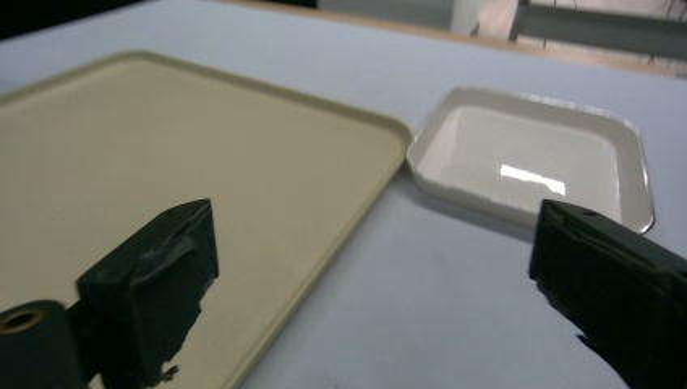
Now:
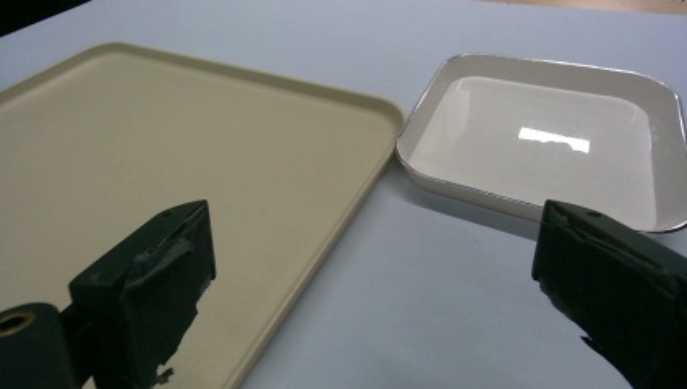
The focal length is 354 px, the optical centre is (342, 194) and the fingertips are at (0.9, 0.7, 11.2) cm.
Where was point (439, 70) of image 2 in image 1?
[442, 98]
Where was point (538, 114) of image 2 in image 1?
[525, 141]
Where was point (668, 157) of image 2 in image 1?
[631, 184]
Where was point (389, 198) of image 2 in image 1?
[398, 202]
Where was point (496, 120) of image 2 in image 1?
[490, 144]
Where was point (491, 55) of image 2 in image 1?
[487, 89]
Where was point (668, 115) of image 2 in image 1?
[632, 151]
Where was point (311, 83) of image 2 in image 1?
[327, 99]
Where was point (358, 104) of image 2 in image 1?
[370, 121]
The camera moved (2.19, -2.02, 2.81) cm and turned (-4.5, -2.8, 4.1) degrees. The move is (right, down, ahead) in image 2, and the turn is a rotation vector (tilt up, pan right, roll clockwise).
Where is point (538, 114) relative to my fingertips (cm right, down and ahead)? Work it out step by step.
Same point in image 1: (525, 141)
Lens distortion: small
Corrected for the turn = (525, 141) rotated by (4.5, 2.8, -4.1) degrees = (545, 96)
Disparity in y = 96 - 114 = -18 px
Pixels from centre = 96 - 194 = -98 px
Depth = (focal length × move down - pixels from centre × move ahead) / disparity = (354 × (-2.02) - (-98) × 2.81) / (-18) = (-715.08 - (-275.38)) / (-18) = -439.7 / (-18) = 24.4 cm
Right of the camera = (x - centre x) × depth / focal length = (538 - 342) × 24.4 / 354 = 13.5 cm
Down from the camera = (y - centre y) × depth / focal length = (114 - 194) × 24.4 / 354 = -5.5 cm
Offset = (right, down, depth) - fingertips = (13.5, -5.5, 24.4) - (0.9, 0.7, 11.2) = (12.6, -6.2, 13.2) cm
Between the fingers? no
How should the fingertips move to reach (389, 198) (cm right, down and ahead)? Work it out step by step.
Same point in image 1: (398, 202)
Lens distortion: small
Corrected for the turn = (398, 202) rotated by (4.5, 2.8, -4.1) degrees = (415, 169)
Disparity in y = 169 - 198 = -29 px
Pixels from centre = 169 - 194 = -25 px
Depth = (focal length × move down - pixels from centre × move ahead) / disparity = (354 × (-2.02) - (-25) × 2.81) / (-29) = (-715.08 - (-70.25)) / (-29) = -644.83 / (-29) = 22.2 cm
Right of the camera = (x - centre x) × depth / focal length = (389 - 342) × 22.2 / 354 = 2.9 cm
Down from the camera = (y - centre y) × depth / focal length = (198 - 194) × 22.2 / 354 = 0.3 cm
Offset = (right, down, depth) - fingertips = (2.9, 0.3, 22.2) - (0.9, 0.7, 11.2) = (2.0, -0.4, 11.0) cm
Between the fingers? no
